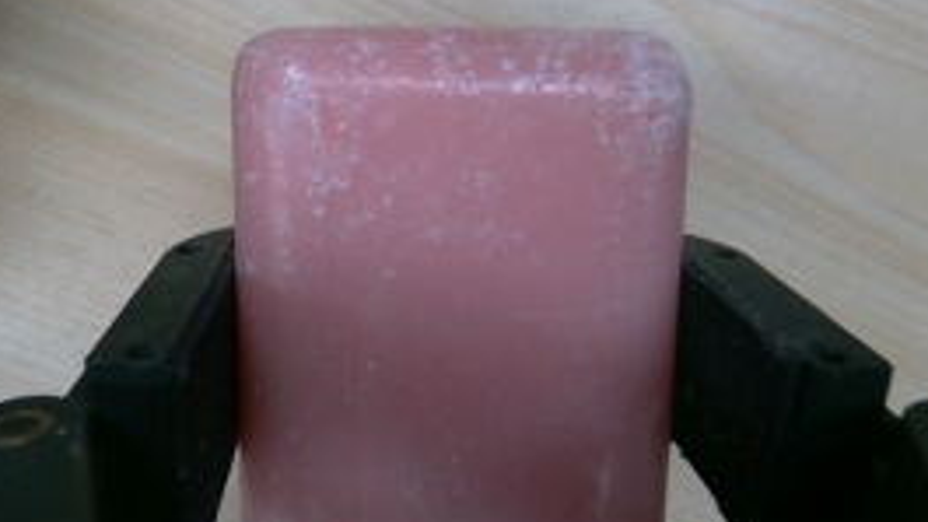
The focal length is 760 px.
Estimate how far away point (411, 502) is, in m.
0.081
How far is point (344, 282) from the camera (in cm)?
7.9
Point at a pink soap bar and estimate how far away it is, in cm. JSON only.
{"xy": [460, 159], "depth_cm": 7.8}
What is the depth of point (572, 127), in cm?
7.7
